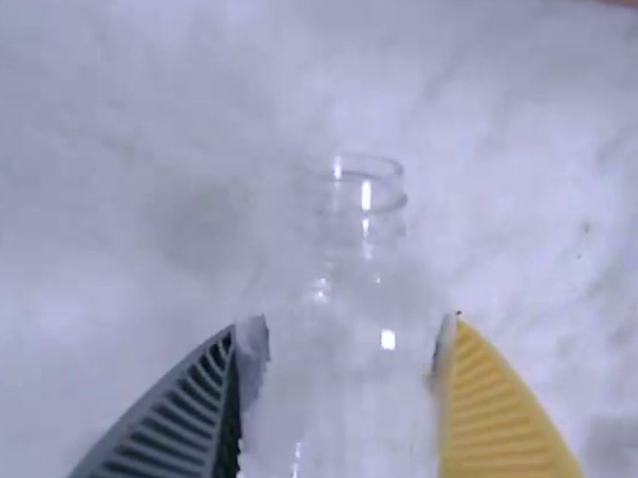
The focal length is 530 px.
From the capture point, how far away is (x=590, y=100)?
13.8 cm

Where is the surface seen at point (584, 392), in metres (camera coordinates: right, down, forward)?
(0.080, 0.046, 0.158)

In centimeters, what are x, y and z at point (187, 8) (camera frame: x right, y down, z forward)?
(-3.1, -5.4, 12.7)

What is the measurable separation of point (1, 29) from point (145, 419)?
98 millimetres

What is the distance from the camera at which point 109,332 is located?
5.72 inches

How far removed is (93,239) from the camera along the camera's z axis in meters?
0.139

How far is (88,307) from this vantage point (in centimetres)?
14.3

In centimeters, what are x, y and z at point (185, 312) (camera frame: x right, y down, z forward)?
(-3.7, 2.0, 14.5)

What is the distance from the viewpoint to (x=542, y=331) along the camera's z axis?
15.2 centimetres

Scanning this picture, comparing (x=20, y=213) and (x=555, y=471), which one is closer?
(x=555, y=471)

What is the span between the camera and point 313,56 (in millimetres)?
130

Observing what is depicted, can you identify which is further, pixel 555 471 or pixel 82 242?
pixel 82 242

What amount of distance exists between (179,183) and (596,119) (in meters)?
0.109

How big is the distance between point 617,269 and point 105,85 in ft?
0.473

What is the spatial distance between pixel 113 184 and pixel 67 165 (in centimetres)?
1.2

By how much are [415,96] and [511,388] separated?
0.241 ft

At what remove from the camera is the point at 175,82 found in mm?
130

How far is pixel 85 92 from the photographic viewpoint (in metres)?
0.130

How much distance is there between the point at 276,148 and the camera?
0.445ft

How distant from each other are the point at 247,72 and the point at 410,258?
6.4 centimetres
